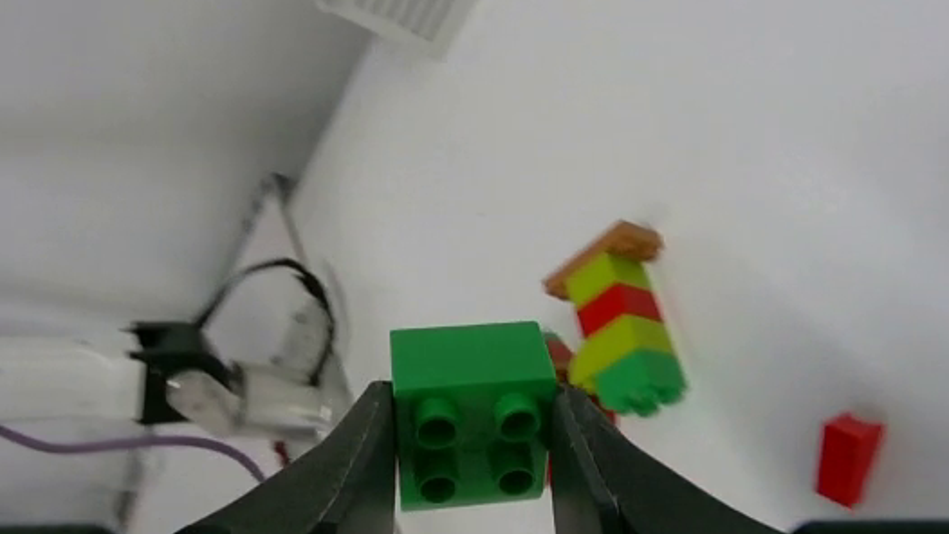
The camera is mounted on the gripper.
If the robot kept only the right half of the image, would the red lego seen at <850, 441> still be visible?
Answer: yes
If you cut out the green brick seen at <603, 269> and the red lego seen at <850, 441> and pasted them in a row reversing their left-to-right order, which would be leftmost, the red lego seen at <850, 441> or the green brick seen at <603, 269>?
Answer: the red lego
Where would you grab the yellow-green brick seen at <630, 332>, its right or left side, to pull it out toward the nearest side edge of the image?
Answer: right
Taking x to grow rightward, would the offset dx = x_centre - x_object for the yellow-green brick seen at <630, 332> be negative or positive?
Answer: negative
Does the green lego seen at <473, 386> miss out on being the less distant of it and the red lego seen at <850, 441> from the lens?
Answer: no
